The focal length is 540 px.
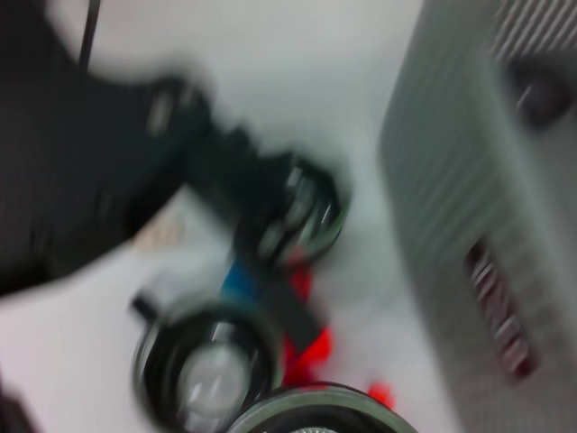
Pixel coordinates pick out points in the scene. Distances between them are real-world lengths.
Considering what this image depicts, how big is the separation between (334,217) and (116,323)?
0.480 feet

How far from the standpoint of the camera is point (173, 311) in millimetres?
296

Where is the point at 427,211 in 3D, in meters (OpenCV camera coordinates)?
(0.070, -0.004, 0.285)

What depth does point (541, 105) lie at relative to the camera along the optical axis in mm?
386

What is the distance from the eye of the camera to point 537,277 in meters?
0.20

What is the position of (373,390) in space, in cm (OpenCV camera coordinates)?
(4.8, 10.3, 32.9)

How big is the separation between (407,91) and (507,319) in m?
0.13

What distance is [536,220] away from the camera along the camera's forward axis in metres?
0.20

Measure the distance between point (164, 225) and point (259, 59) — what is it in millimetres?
149

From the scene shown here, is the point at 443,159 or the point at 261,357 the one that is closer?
the point at 443,159

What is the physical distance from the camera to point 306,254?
307mm

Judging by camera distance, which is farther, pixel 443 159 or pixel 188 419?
pixel 188 419

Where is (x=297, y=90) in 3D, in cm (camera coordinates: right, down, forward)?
(0.2, -9.6, 40.8)

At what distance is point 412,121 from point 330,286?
122mm

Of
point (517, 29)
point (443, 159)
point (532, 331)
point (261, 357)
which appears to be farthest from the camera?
point (517, 29)

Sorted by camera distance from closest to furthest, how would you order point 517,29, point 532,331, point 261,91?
point 532,331, point 517,29, point 261,91

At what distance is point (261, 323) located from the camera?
29.7cm

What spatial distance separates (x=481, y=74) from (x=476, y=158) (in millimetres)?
35

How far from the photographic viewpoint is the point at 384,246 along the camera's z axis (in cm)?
36.5

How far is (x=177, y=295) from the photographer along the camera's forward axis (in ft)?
1.12

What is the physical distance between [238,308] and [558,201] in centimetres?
23.8

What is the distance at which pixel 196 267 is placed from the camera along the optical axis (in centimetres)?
35.0

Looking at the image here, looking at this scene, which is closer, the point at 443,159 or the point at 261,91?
the point at 443,159
